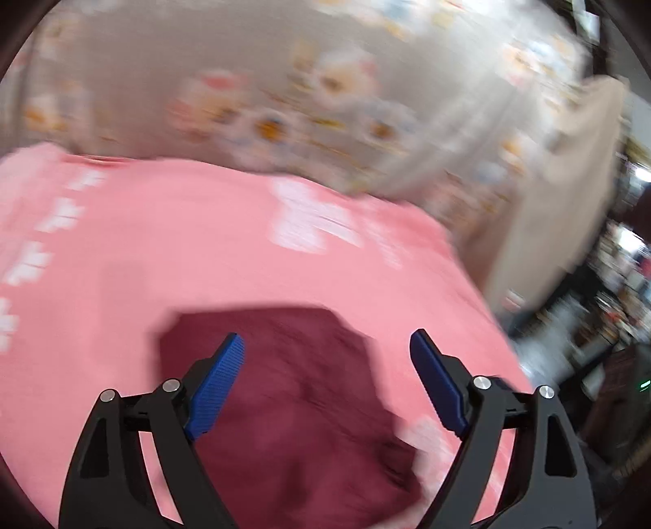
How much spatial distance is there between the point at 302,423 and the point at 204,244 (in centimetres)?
33.9

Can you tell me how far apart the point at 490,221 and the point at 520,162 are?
25.8 centimetres

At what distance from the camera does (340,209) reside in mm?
682

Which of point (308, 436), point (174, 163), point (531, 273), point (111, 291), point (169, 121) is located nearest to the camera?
point (308, 436)

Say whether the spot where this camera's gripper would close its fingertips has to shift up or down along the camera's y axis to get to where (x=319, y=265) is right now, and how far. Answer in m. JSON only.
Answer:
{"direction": "up", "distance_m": 0.033}

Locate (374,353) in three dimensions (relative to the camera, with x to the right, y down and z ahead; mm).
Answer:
(79, 143, 383)

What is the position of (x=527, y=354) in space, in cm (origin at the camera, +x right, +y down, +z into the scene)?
(111.3, 49.5, 98.6)

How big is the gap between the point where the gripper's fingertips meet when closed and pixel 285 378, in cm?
19.5

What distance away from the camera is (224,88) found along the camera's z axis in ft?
1.38

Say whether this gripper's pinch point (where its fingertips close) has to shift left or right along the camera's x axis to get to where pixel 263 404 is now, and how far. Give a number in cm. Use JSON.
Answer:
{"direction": "left", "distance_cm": 7.1}

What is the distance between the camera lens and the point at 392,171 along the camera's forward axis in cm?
70.2

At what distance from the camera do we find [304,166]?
2.195 feet

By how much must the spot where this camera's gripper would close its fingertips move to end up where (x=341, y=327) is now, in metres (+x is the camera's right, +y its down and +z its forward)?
(0.026, 0.064, 0.258)

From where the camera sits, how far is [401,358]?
1.286ft

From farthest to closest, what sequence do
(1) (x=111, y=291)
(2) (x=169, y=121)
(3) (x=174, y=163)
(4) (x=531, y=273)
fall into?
(4) (x=531, y=273) → (3) (x=174, y=163) → (2) (x=169, y=121) → (1) (x=111, y=291)

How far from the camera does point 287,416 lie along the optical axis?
253 millimetres

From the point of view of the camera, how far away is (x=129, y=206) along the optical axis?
1.306 feet

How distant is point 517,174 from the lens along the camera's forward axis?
0.62 meters

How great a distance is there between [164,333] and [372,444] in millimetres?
309

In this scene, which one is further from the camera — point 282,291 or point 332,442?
point 282,291

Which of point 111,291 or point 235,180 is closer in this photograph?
point 111,291

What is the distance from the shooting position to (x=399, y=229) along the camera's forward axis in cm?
72.6

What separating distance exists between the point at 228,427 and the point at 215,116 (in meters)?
0.60

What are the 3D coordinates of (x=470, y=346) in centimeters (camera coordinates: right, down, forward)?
(32.8, 18.3, 47.9)

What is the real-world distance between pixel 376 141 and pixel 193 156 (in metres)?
0.50

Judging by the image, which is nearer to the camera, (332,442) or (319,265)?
(332,442)

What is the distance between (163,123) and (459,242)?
1.05 m
